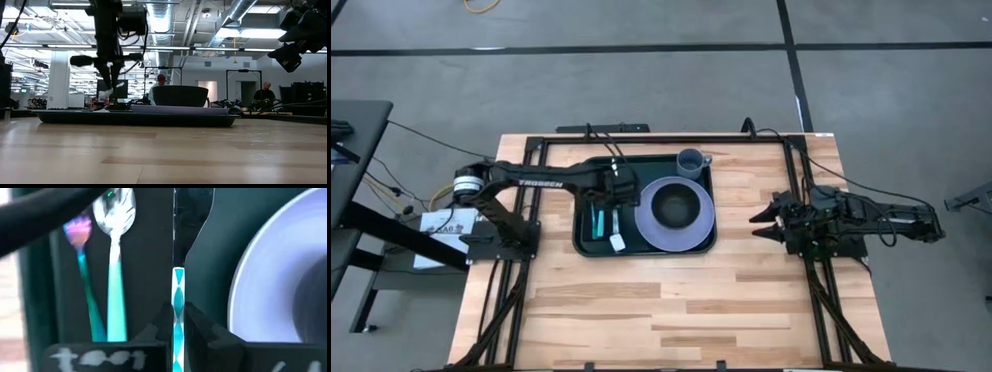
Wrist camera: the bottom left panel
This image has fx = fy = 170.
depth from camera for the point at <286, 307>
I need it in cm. Roughly 19.9 cm
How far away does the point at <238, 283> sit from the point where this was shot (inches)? Roughly 6.5 in
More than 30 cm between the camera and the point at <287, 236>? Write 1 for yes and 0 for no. 0
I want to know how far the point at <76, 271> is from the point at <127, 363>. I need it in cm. Roughly 16.7 cm
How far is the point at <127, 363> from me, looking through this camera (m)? Roughly 0.036 m
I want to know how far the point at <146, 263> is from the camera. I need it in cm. Roughly 17.9 cm
